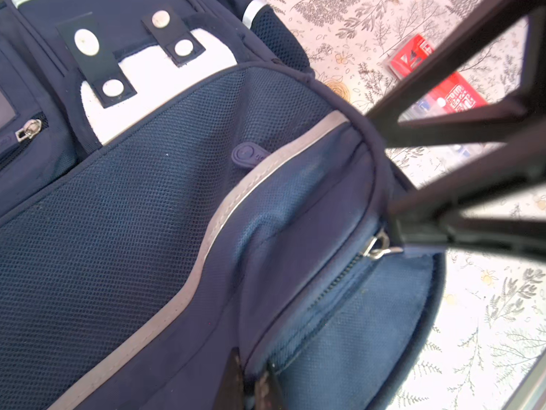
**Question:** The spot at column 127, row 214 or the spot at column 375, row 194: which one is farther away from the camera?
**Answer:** The spot at column 127, row 214.

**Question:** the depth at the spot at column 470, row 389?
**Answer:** Around 268 millimetres.

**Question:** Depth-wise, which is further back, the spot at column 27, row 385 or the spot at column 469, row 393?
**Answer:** The spot at column 469, row 393.

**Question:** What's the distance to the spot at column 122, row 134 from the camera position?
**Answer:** Around 146 millimetres.

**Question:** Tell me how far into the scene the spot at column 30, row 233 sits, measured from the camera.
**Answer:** Around 126 millimetres.

